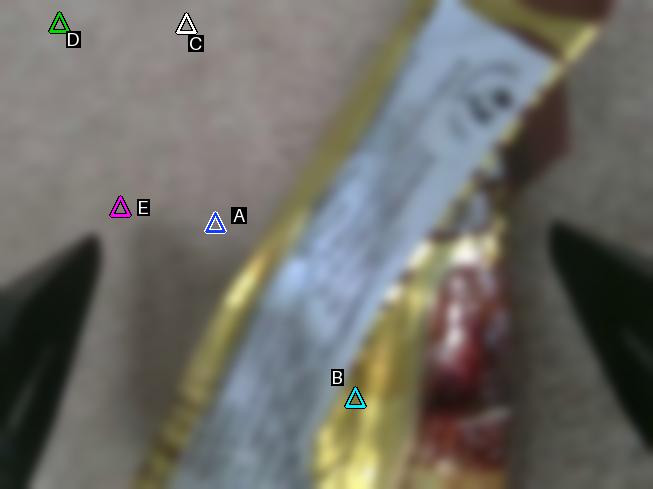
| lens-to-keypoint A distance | 0.141 m |
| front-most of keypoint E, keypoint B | keypoint B |
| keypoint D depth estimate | 0.150 m |
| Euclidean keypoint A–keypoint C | 0.044 m |
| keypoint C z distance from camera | 0.149 m |
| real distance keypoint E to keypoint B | 0.074 m |
